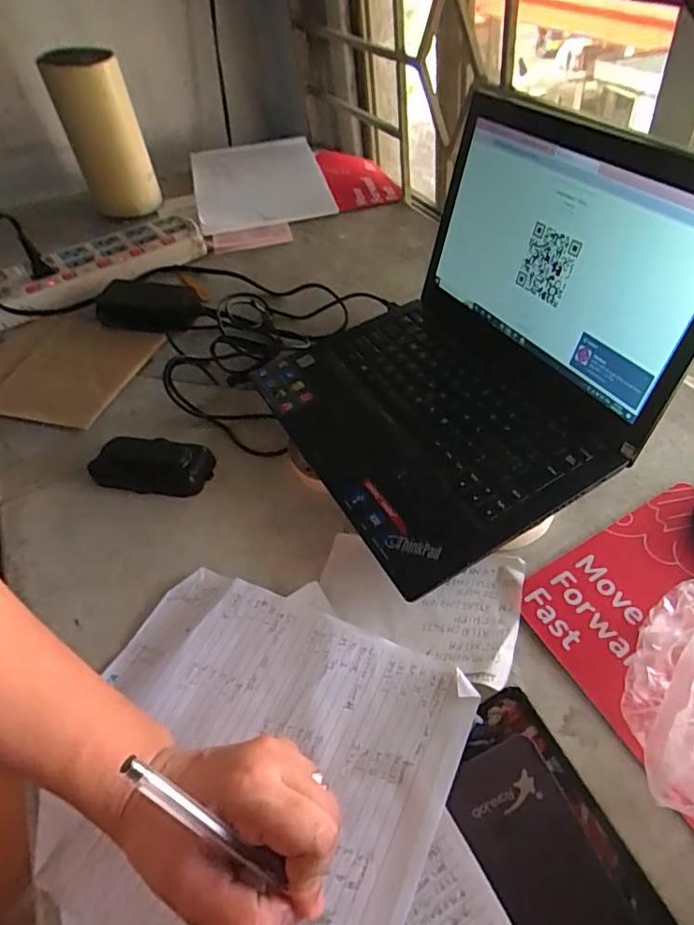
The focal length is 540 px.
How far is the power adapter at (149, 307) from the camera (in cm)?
65.2
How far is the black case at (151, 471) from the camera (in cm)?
49.6
